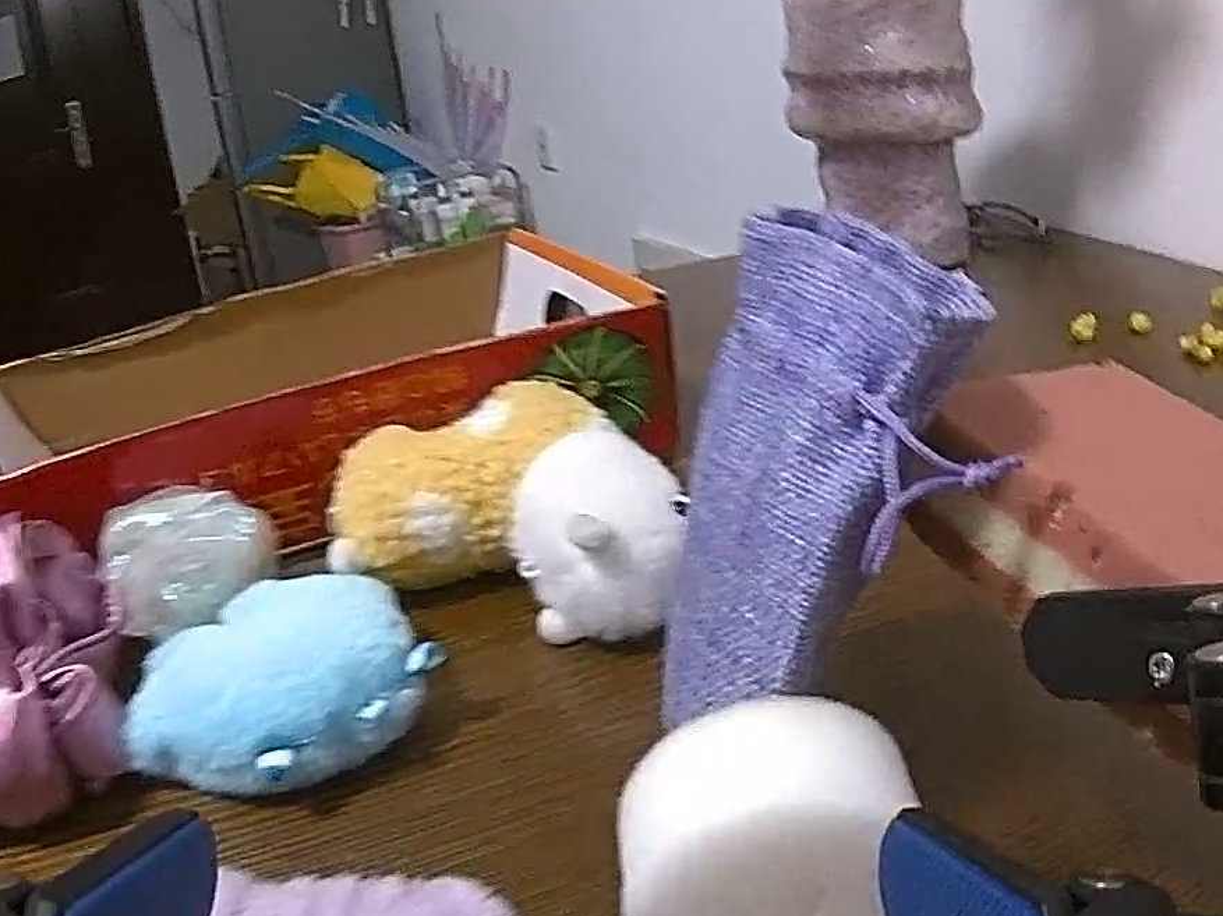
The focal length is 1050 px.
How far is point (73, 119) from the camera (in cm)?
403.1
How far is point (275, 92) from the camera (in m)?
2.757
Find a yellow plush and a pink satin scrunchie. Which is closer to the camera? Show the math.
Yellow plush: at (420, 502), depth ~ 34.3 cm
Pink satin scrunchie: at (17, 728), depth ~ 25.4 cm
Comparison: 25.4 < 34.3
Answer: pink satin scrunchie
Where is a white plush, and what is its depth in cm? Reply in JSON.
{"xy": [753, 823], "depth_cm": 16.7}
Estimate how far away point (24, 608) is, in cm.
30.3
